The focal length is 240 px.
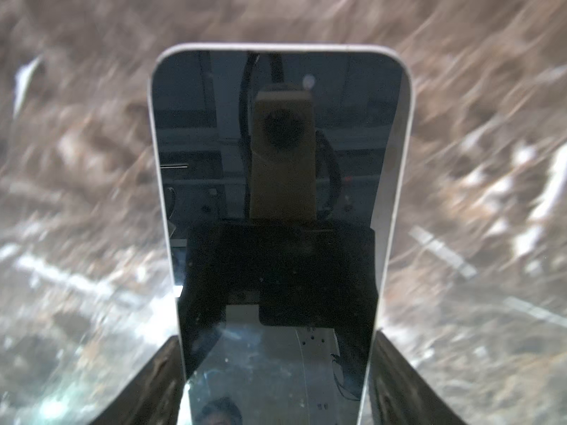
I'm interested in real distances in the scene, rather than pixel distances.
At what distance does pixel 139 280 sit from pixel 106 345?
3.5 cm

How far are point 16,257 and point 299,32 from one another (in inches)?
4.91

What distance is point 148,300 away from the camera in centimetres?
9.2

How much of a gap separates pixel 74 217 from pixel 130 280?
0.029 metres

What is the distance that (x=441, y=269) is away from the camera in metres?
0.088

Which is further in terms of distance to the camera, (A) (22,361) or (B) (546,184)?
(A) (22,361)

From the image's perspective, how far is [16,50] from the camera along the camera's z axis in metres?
0.068

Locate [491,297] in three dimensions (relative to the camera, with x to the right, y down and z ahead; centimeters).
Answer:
(7.8, 3.0, 9.2)

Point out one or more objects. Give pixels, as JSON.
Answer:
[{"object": "phone", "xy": [274, 147]}]

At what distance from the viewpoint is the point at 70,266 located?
0.088m

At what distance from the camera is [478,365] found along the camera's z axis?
10.1 cm

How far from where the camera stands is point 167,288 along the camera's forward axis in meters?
0.090

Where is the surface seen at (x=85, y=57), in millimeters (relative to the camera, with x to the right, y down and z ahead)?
(-60, -44, 69)

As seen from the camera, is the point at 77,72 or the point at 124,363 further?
the point at 124,363

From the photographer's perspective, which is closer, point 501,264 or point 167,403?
point 167,403

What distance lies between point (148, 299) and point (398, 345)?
101 millimetres

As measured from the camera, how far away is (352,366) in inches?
2.88

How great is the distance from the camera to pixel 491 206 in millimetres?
81
